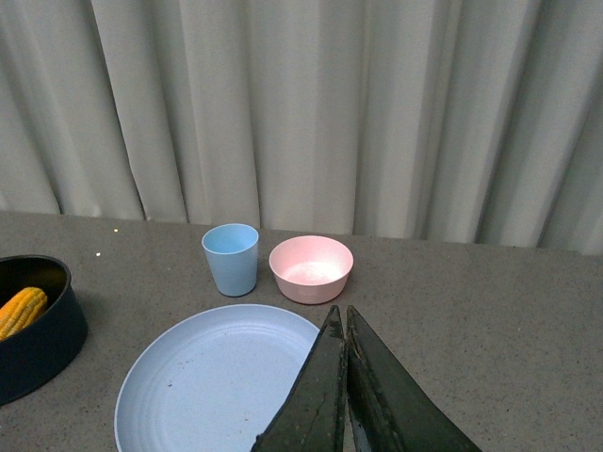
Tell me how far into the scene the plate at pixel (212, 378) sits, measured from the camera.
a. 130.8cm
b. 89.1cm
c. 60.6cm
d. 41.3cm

d.

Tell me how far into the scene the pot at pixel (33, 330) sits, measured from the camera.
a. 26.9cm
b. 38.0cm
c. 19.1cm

b.

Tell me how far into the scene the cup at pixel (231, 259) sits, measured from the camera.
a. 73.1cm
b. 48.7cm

b.

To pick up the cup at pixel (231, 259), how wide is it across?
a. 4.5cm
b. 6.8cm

b.

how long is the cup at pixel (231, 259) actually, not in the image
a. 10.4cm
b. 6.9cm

a.

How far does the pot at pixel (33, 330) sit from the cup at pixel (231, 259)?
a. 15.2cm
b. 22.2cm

b.

